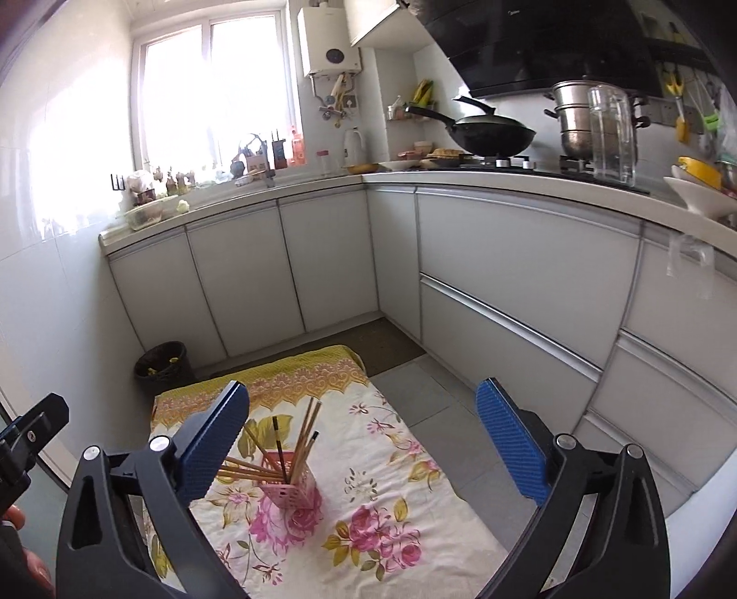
Q: Who is nearer to the camera, the spot at pixel (204, 95) or the spot at pixel (514, 414)?
A: The spot at pixel (514, 414)
Q: distance camera the spot at pixel (492, 453)
[cm] Roughly is fine. Don't use digits.
A: Seventy-five centimetres
Q: From this vantage point, how far off is the spot at pixel (262, 95) in cm? Roughly is fine. Don't use digits.
A: One hundred thirty-seven centimetres
Q: In this picture, how far from the camera is the spot at pixel (188, 222) in cm? Roughly is fine. Don't use digits.
A: Ninety-five centimetres
